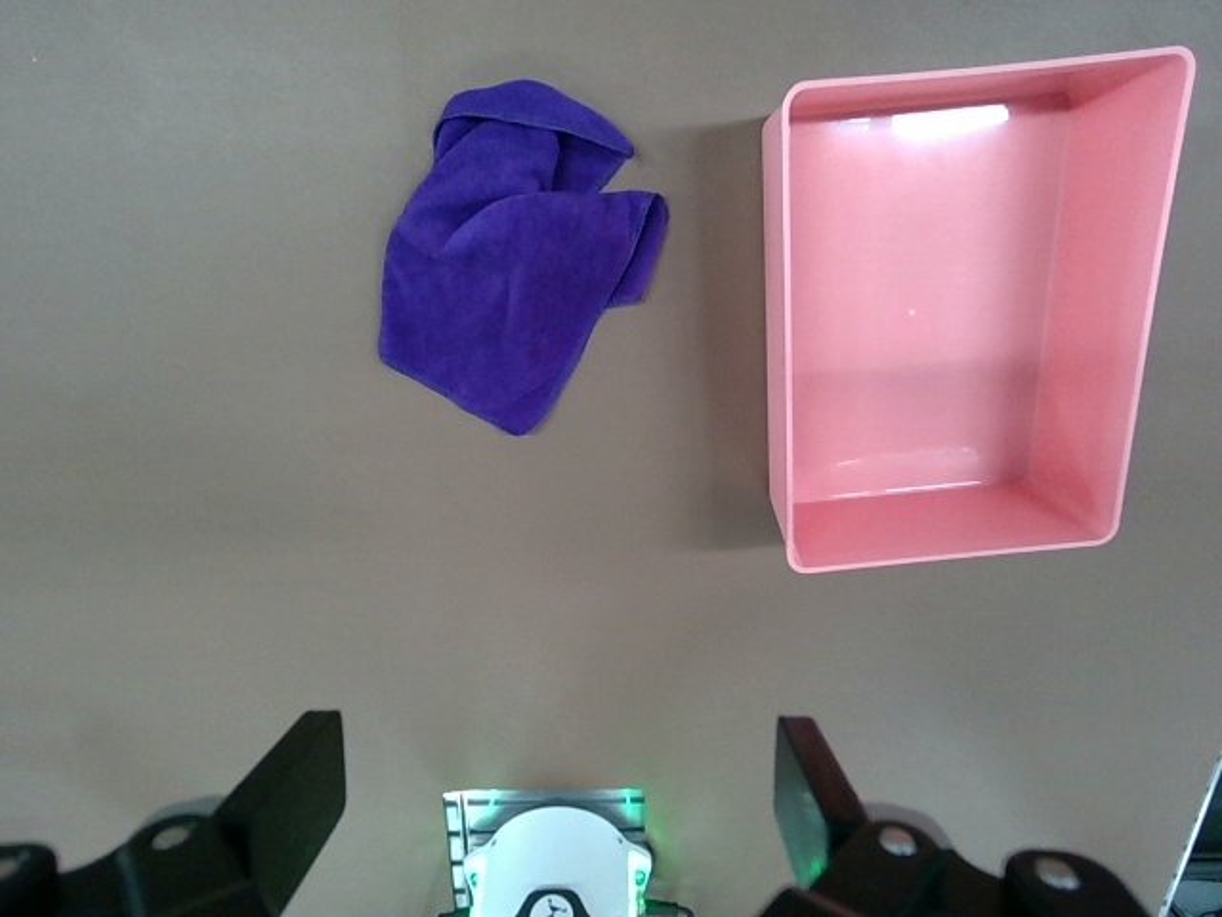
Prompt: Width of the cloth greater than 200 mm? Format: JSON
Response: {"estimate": false}

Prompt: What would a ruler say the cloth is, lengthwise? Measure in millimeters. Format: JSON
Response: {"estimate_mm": 236}

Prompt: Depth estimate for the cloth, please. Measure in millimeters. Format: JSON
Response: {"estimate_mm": 521}

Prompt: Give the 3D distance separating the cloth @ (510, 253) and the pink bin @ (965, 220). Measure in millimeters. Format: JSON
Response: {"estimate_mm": 336}

